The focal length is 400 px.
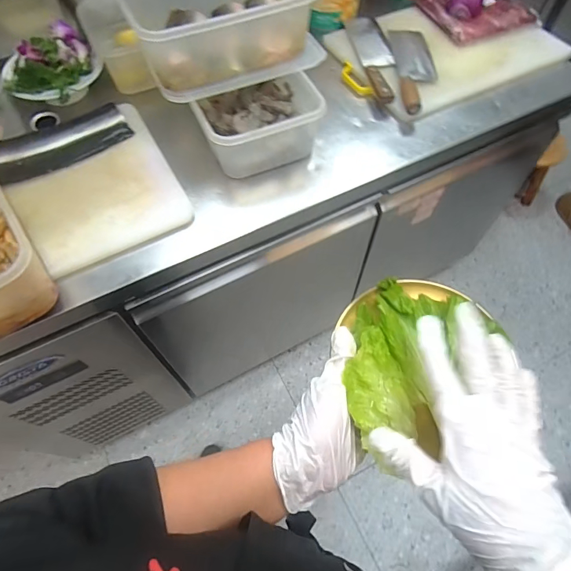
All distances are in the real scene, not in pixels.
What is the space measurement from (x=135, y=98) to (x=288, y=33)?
1.174 ft

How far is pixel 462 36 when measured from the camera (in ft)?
2.939

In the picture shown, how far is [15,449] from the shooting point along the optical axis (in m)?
1.254

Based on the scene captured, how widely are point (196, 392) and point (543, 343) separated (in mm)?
1250

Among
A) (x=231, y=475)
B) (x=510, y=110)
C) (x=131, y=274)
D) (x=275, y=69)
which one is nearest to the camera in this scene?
(x=231, y=475)

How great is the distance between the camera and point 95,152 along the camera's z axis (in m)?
0.734

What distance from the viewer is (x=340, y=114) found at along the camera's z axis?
2.699ft

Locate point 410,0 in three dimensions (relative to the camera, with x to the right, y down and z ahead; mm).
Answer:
(317, -724, 1007)

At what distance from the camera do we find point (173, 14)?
2.376 ft

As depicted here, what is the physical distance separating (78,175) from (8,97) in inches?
9.38

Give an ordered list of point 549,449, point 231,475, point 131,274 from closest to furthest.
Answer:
point 231,475
point 131,274
point 549,449

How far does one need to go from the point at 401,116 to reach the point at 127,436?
1.191 m

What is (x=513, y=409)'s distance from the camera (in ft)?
0.966

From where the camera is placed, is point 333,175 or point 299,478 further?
point 333,175

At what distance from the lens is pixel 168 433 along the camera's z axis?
4.183 ft

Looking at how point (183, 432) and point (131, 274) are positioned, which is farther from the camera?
point (183, 432)

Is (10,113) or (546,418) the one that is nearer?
(10,113)

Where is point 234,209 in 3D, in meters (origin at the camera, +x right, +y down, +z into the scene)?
(-0.092, -0.136, 0.709)

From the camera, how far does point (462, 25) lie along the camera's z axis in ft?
2.990

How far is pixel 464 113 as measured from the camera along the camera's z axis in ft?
2.692

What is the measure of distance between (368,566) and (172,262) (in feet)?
3.409

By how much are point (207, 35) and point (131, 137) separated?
232 mm

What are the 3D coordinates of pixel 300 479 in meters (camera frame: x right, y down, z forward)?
(0.012, 0.150, 0.307)
